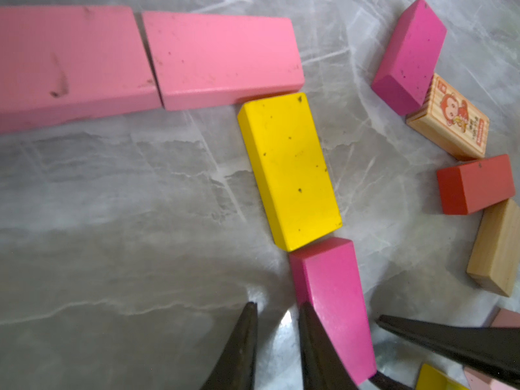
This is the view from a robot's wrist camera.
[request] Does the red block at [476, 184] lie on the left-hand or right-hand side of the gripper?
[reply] Right
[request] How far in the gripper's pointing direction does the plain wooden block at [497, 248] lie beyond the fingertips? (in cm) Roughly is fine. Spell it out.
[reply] Five centimetres
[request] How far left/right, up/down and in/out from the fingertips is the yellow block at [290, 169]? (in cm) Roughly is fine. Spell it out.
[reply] One centimetre to the right; five centimetres up; three centimetres forward
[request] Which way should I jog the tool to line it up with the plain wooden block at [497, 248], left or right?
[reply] Right
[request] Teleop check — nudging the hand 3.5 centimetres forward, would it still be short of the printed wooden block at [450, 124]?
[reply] Yes
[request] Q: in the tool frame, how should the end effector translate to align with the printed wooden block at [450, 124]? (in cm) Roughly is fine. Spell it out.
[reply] Eleven centimetres to the right; six centimetres up
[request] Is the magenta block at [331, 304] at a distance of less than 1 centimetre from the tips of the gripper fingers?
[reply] No
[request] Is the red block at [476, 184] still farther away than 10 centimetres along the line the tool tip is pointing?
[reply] No
